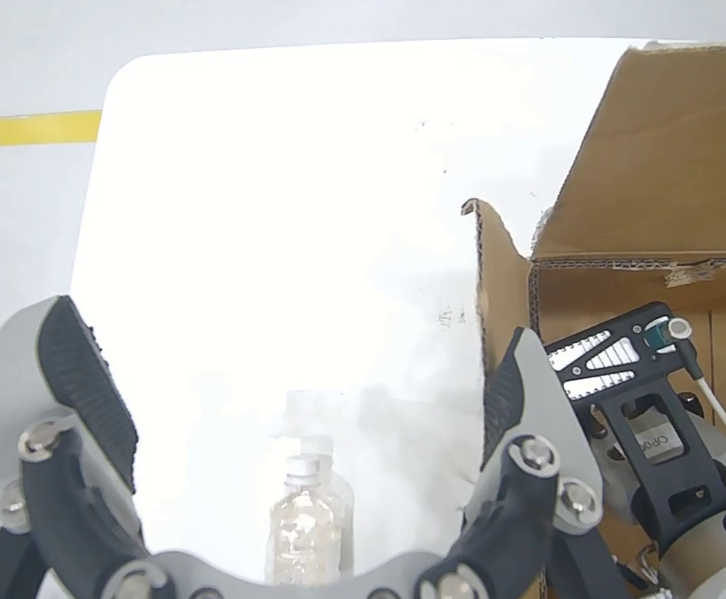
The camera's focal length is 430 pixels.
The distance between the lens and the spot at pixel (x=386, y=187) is 42.1 centimetres.
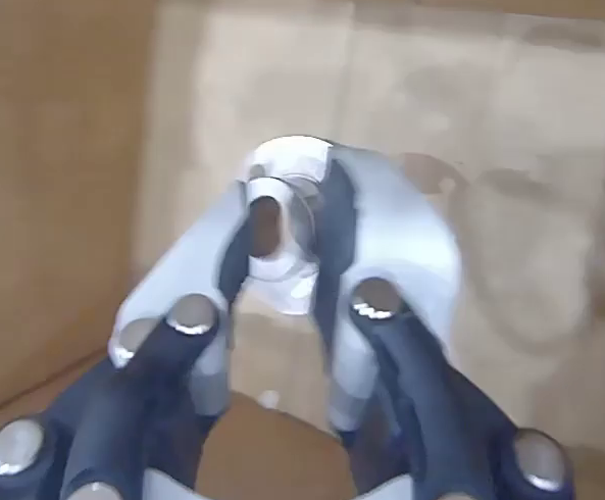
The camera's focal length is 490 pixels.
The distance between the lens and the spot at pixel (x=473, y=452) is 7.0 centimetres.
